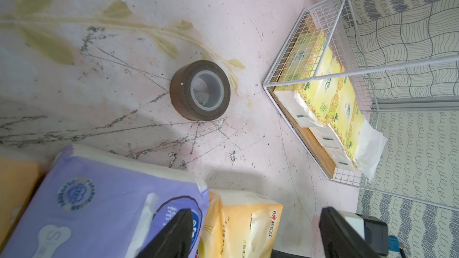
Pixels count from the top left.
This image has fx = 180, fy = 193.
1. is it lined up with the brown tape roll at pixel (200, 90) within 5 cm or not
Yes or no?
No
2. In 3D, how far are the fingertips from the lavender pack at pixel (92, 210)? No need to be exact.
I'd put it at 9 cm.
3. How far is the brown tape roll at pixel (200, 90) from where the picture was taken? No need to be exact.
Around 18 cm.
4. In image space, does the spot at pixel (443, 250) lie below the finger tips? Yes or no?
Yes.
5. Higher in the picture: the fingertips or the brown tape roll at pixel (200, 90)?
In the picture, the brown tape roll at pixel (200, 90) appears higher than the fingertips.
